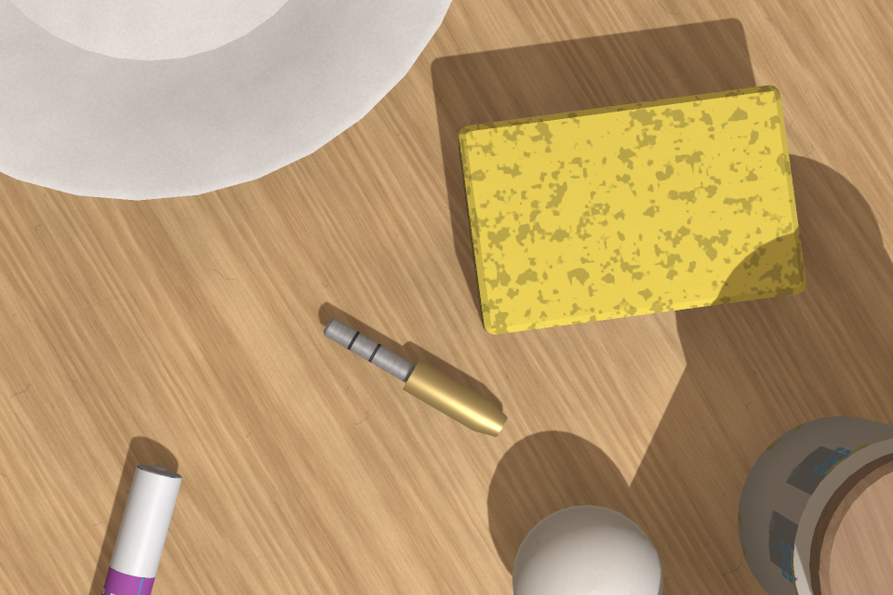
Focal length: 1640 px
the plug at [423, 381] depth from viewpoint (meters)	0.499
depth of the battery at [142, 531] (meters)	0.495
the sponge at [632, 209] z-depth (meters)	0.479
